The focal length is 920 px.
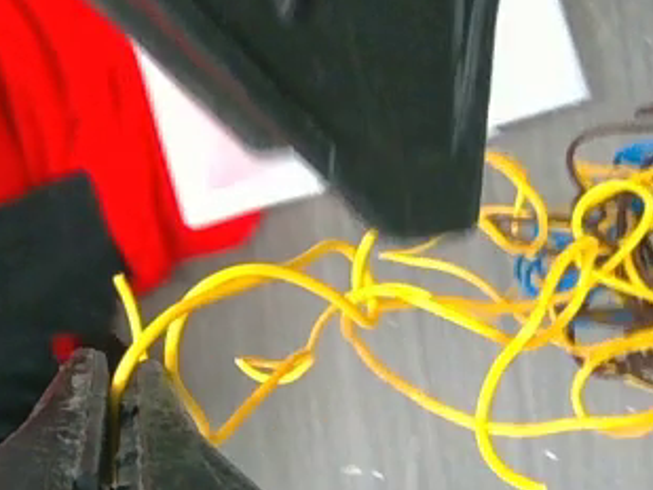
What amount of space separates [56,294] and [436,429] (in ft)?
0.684

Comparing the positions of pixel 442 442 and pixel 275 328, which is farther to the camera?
pixel 275 328

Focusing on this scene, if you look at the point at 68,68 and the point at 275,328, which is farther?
the point at 68,68

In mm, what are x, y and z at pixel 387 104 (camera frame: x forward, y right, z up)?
(113, 7, 17)

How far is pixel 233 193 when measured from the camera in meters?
0.475

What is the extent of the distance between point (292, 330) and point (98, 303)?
166 millimetres

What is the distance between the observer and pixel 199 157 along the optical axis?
462mm

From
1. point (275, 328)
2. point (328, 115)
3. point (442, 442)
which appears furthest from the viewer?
point (275, 328)

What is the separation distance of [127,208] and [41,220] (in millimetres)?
193

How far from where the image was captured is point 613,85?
389 mm

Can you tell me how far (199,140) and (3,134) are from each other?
7.75 inches

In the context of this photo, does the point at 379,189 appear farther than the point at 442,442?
No

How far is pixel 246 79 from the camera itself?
10.6 cm

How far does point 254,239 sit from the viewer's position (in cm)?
53.0

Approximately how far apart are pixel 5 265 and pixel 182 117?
0.436 ft

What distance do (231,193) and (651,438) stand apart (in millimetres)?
219

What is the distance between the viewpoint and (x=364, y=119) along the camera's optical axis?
113 millimetres

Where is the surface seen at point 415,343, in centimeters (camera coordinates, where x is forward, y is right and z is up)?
(47.2, 4.1, -4.9)

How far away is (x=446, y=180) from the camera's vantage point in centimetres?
11.8

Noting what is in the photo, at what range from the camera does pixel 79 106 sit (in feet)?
1.918

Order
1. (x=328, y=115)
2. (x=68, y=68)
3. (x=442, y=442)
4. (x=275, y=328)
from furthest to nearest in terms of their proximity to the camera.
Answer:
(x=68, y=68)
(x=275, y=328)
(x=442, y=442)
(x=328, y=115)

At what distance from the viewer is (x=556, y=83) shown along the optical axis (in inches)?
15.54

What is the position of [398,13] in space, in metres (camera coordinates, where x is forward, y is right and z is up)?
(0.110, 0.008, 0.027)
